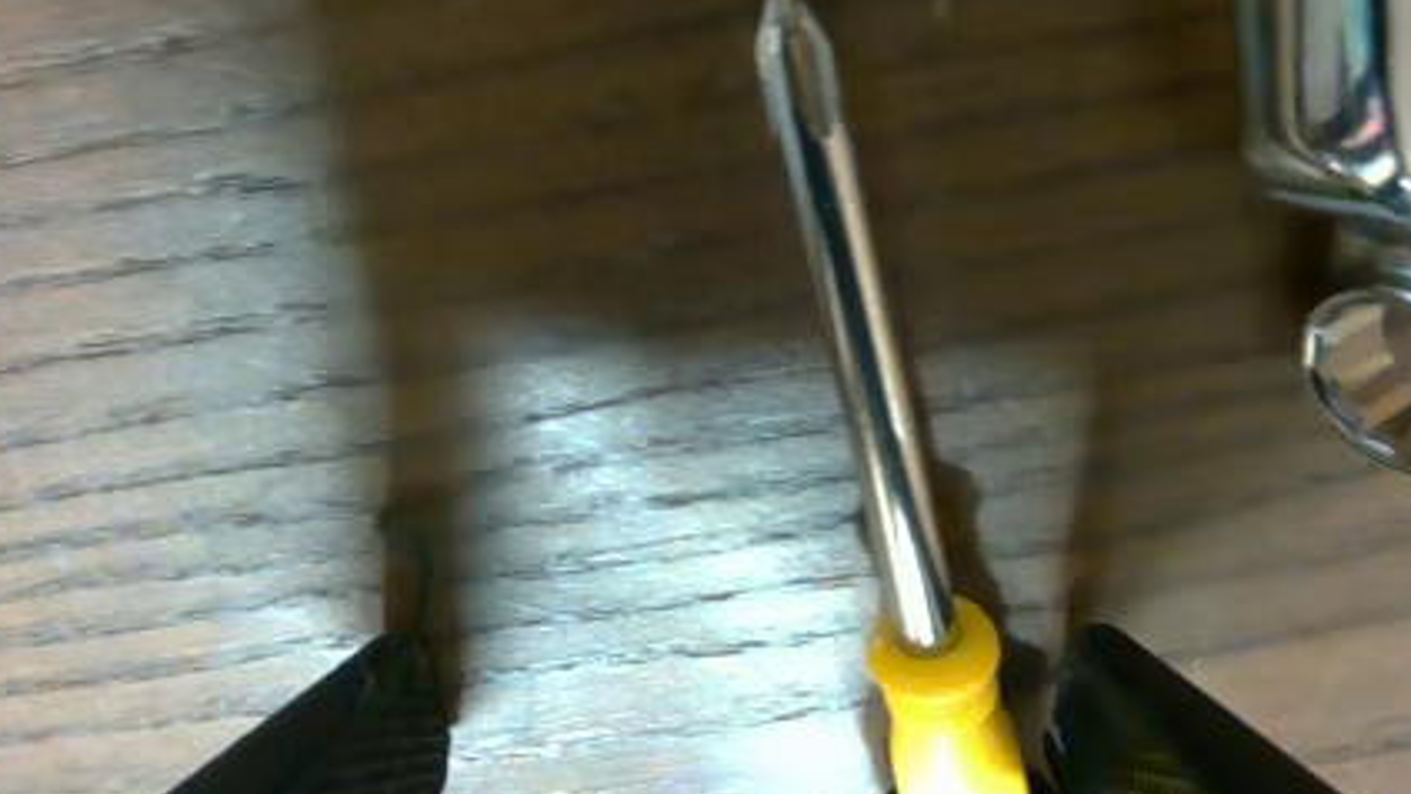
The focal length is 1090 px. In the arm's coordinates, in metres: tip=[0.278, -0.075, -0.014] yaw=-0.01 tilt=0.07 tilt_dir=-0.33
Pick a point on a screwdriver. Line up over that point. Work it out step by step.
Screwdriver: at (935, 638)
Going straight down, the gripper lands at: (739, 679)
Offset right in the picture ≈ 0.015 m
Offset up in the picture ≈ 0.011 m
Picture right, in the arm's axes = (cos(yaw), sin(yaw)) = (cos(-0.01), sin(-0.01)) = (1.000, -0.010)
Picture up, in the arm's axes = (-sin(yaw), cos(yaw)) = (0.010, 1.000)
Move = offset right * picture right + offset up * picture up = 0.015 * (1.000, -0.010) + 0.011 * (0.010, 1.000) = (0.015, 0.011) m
New position = tip + move = (0.278, -0.075) + (0.015, 0.011) = (0.293, -0.064) m
Distance to move = sqrt(0.015^2 + 0.011^2) = 0.019 m
Already lined up (within 0.02 m)? 0.019 < 0.02, so yes
